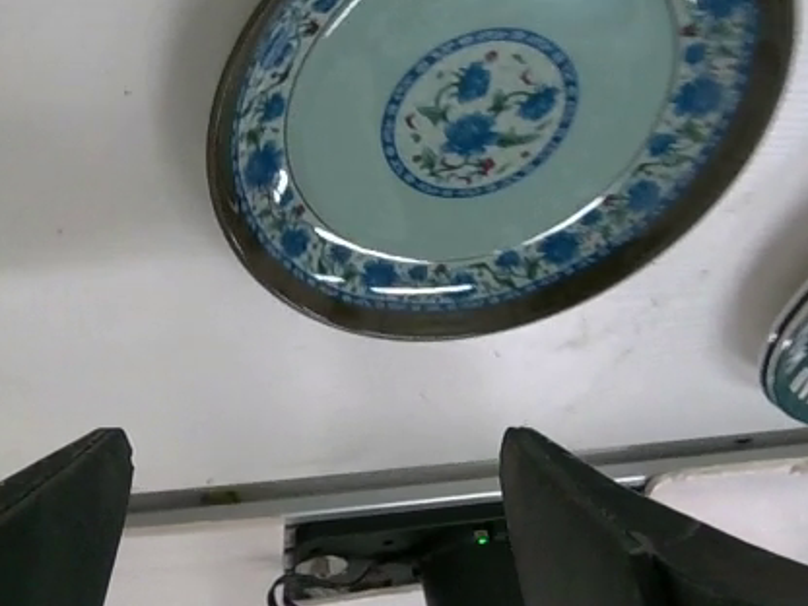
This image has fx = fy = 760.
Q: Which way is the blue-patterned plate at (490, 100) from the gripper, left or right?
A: I'd say right.
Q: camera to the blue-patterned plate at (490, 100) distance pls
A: Depth: 0.202 m.
